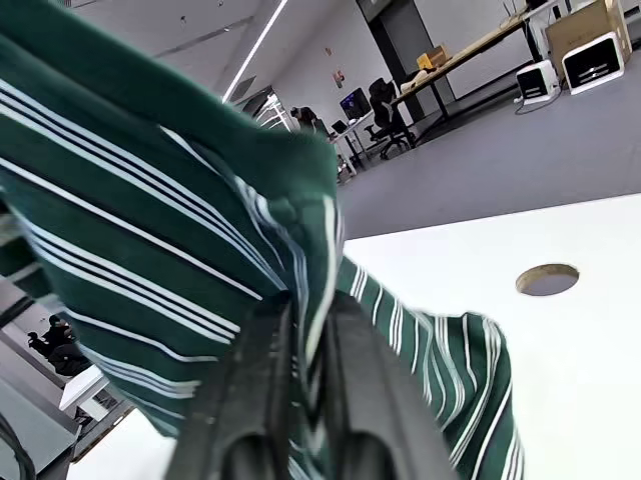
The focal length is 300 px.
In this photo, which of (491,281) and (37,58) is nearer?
(37,58)

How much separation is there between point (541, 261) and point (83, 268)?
0.400m

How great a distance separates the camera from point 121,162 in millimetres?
102

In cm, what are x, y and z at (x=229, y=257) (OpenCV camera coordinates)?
(-3.4, -0.1, 11.5)

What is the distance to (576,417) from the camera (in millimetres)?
203

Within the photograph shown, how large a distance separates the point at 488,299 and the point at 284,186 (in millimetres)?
325

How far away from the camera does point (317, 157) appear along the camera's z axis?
8.0 cm

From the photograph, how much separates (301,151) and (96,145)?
7.4 cm

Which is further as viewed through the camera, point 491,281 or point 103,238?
point 491,281

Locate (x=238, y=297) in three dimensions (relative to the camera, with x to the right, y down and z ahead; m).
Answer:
(-0.030, 0.014, 0.113)

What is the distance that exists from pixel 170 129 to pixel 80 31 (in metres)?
0.035

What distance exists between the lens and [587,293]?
27.2cm

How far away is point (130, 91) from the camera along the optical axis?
0.295 feet

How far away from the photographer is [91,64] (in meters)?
0.089

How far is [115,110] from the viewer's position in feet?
0.313

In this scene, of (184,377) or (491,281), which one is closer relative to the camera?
(184,377)

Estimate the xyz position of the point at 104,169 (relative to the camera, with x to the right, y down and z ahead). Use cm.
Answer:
(-7.3, -3.1, 10.3)

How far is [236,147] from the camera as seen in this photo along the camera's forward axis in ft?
0.285

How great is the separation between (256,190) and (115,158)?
0.055 metres

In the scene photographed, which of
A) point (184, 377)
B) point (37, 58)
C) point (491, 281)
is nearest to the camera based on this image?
point (37, 58)

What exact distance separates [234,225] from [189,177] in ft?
0.072

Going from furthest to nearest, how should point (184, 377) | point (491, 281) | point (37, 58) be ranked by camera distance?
point (491, 281) → point (184, 377) → point (37, 58)

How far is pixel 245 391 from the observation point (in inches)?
2.44
